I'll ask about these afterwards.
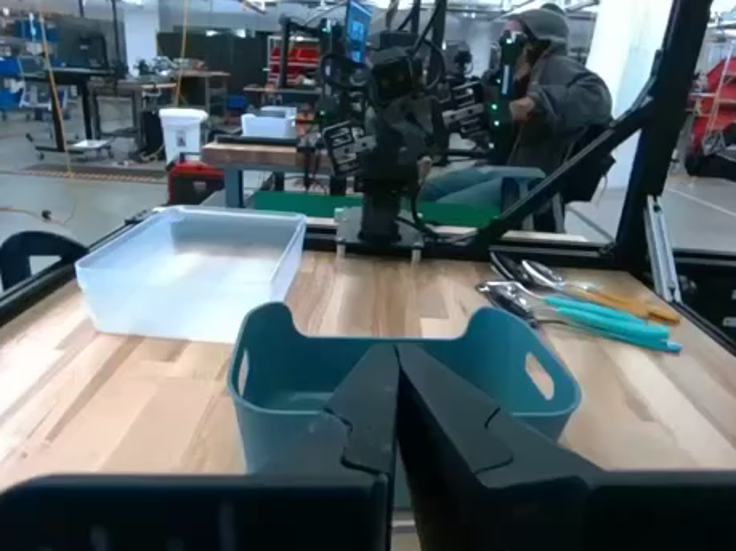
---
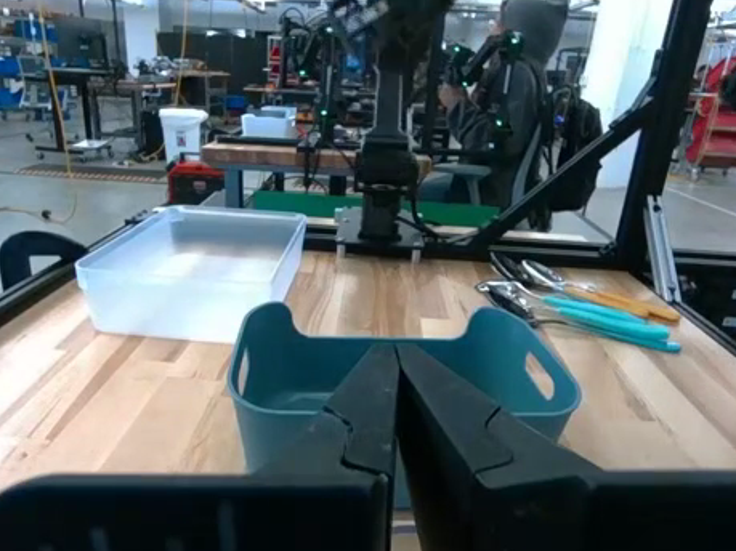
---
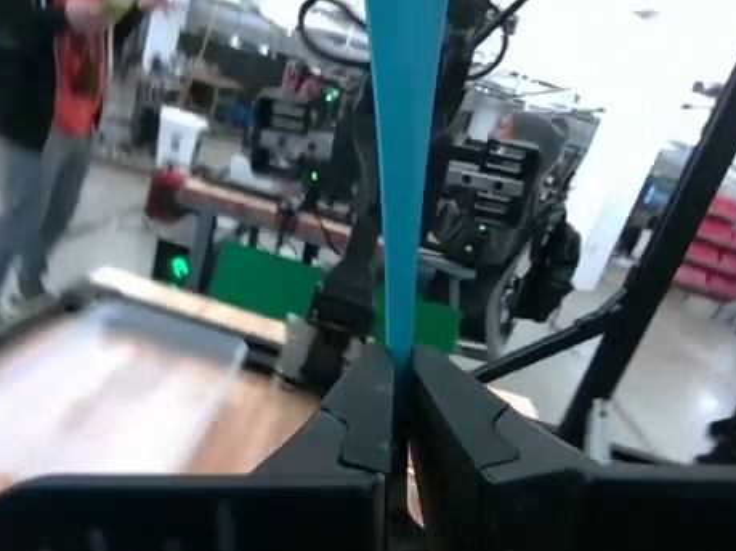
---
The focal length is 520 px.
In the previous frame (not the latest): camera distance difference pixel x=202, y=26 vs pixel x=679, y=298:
4074 mm.
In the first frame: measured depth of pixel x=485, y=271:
725 mm.
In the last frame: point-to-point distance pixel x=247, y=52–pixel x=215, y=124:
703 mm.
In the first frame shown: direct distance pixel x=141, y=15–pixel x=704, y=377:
5469 mm.
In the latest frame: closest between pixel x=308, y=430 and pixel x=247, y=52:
Pixel x=308, y=430.
